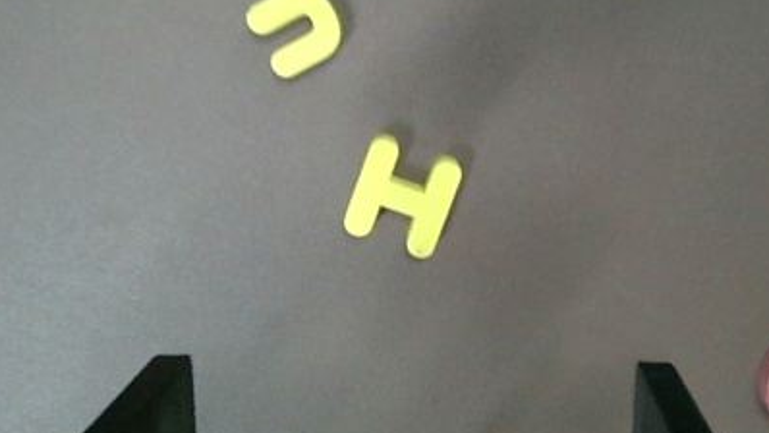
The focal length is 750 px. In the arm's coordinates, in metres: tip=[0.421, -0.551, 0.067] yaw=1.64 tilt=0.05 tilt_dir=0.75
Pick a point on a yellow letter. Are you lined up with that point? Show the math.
Yellow letter: pixel (427, 202)
Spot straight below the gripper: (422, 277)
Offset right in the image ~ 0.003 m
Offset up in the image ~ 0.026 m
Image right, in the arm's axes = (cos(yaw), sin(yaw)) = (cos(1.64), sin(1.64)) = (-0.069, 0.998)
Image up, in the arm's axes = (-sin(yaw), cos(yaw)) = (-0.998, -0.069)
Move = offset right * image right + offset up * image up = 0.003 * (-0.069, 0.998) + 0.026 * (-0.998, -0.069) = (-0.026, 0.001) m
Target = tip + move = (0.421, -0.551) + (-0.026, 0.001) = (0.395, -0.550) m
Distance to move = sqrt((-0.026)**2 + 0.001**2) = 0.026 m
Lined up (within 0.02 m)? 0.026 >= 0.02, so no
